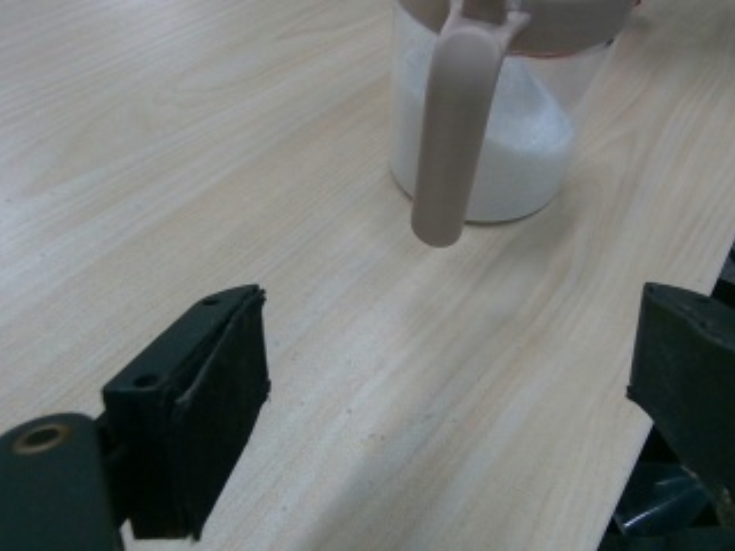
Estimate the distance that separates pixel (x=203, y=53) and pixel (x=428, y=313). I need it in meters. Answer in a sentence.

A string stretched from pixel (x=203, y=53) to pixel (x=428, y=313) would measure 0.206 metres.

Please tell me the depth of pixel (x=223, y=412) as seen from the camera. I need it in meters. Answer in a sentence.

Judging by eye, pixel (x=223, y=412) is 0.082 metres from the camera.

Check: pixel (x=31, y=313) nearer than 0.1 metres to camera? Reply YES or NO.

NO

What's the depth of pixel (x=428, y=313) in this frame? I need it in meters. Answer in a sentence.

The scene depth at pixel (x=428, y=313) is 0.180 metres.

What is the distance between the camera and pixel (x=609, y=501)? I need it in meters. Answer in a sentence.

Pixel (x=609, y=501) sits 0.140 metres from the camera.

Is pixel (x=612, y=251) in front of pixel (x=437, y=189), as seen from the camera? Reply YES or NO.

NO

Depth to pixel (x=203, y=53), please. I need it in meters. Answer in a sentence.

Looking through the camera, pixel (x=203, y=53) is about 0.285 metres away.

